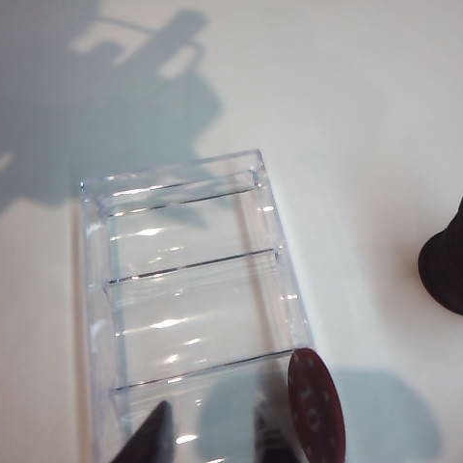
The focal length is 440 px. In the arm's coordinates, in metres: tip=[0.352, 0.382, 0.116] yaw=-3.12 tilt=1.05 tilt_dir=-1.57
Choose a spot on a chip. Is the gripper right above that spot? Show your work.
Chip: pixel (315, 414)
Going straight down, the gripper lands at: (224, 427)
Gap right in the image ≈ 0.029 m
Gap up in the image ≈ 0.003 m
Image right, in the arm's axes = (cos(yaw), sin(yaw)) = (cos(-3.12), sin(-3.12)) = (-1.000, -0.022)
Image up, in the arm's axes = (-sin(yaw), cos(yaw)) = (0.022, -1.000)
Move = gap right × image right + gap up × image up = 0.029 × (-1.000, -0.022) + 0.003 × (0.022, -1.000) = (-0.029, -0.004) m
Goal = tip + move = (0.352, 0.382) + (-0.029, -0.004) = (0.323, 0.378) m
Distance to move = √((-0.029)² + (-0.004)²) = 0.029 m
Lined up (within 0.02 m)? 0.029 ≥ 0.02, so no
